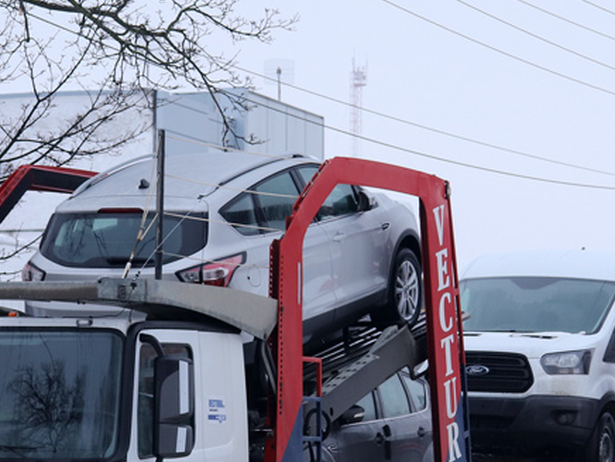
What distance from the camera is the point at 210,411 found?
36.3 feet

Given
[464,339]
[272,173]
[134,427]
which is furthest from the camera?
[464,339]

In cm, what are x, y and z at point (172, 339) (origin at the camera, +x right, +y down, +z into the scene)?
(-79, 64, 1073)

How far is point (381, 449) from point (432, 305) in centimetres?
114

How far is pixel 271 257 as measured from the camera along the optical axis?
11642 millimetres

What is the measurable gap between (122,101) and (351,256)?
10.4 ft

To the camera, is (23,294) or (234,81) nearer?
(23,294)

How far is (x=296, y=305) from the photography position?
11.6 m

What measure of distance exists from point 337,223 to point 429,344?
140cm

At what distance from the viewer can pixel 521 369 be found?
15240 mm

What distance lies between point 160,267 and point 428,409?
11.0 feet

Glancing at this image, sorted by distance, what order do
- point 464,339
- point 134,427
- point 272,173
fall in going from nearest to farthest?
point 134,427 → point 272,173 → point 464,339

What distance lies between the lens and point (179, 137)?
11615 mm

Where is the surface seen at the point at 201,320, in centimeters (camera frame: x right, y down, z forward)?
(-65, 54, 1109)

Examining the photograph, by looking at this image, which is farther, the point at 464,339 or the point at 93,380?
the point at 464,339

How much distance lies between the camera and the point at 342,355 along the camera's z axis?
12.6m

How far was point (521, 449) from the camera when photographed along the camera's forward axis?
15.3 metres

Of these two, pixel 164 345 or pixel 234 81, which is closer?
pixel 164 345

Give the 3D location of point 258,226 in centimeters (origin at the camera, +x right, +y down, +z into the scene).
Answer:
(-32, -3, 1201)

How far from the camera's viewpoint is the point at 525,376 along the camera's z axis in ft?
50.0

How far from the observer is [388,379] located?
13.0 meters

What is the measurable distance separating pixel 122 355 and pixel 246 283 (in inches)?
60.7

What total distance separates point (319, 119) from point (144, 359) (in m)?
17.4
